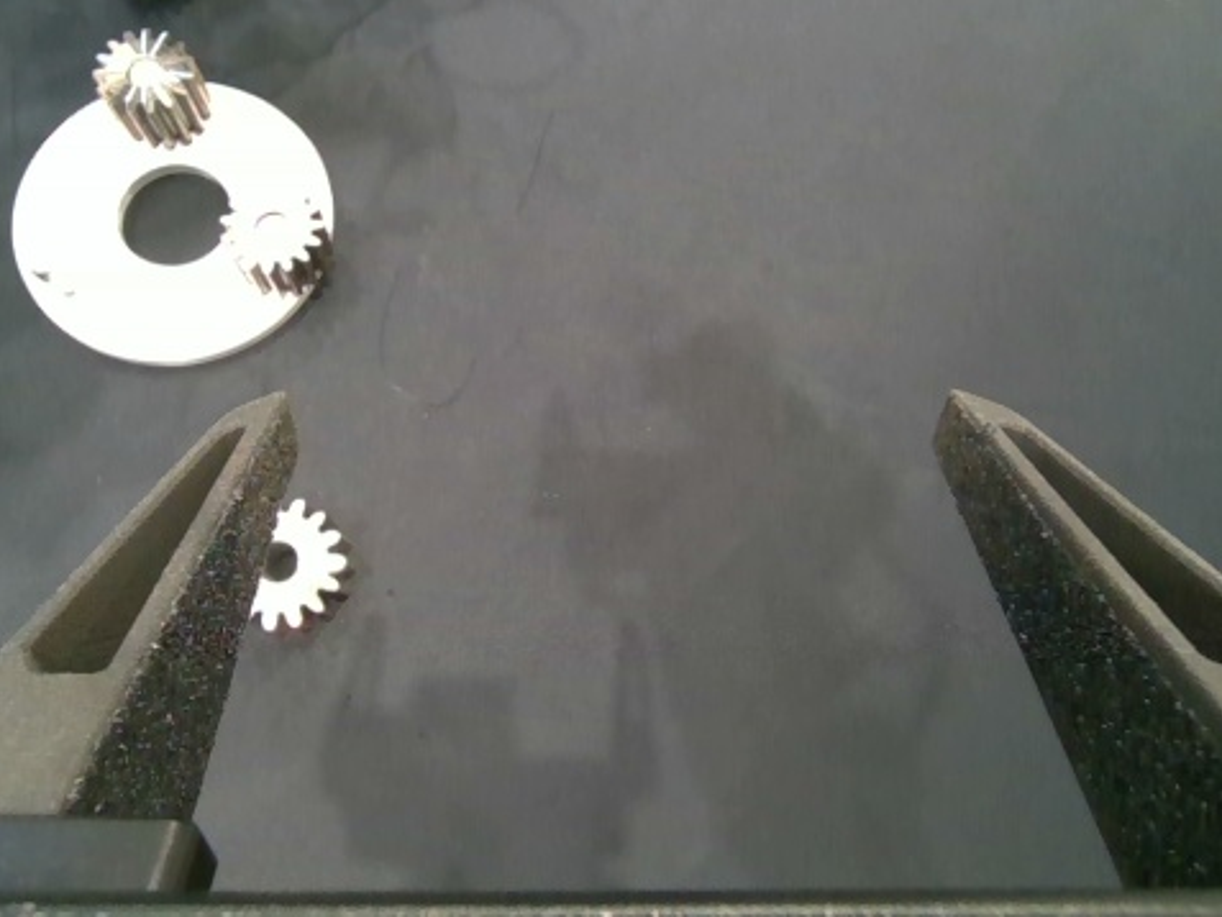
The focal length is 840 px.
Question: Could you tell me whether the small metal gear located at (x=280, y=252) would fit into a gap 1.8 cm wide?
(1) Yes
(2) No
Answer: (2)

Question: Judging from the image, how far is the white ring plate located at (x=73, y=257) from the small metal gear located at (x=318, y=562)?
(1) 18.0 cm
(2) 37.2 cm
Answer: (1)

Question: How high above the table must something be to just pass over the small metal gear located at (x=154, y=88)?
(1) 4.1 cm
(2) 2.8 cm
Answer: (1)

